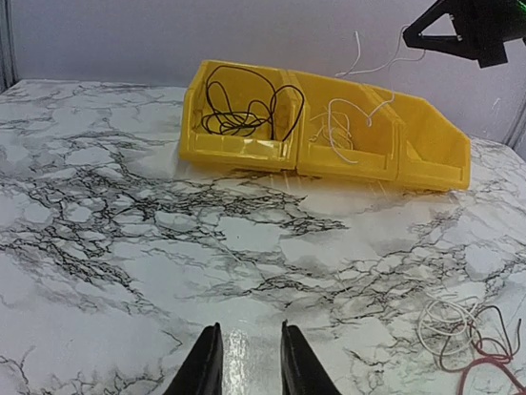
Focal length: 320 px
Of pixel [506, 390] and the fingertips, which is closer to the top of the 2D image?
the fingertips
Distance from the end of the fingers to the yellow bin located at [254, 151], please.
9.7in
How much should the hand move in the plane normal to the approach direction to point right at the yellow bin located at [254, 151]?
0.2in to the right; 1.2in down
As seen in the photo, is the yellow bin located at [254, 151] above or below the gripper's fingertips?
above
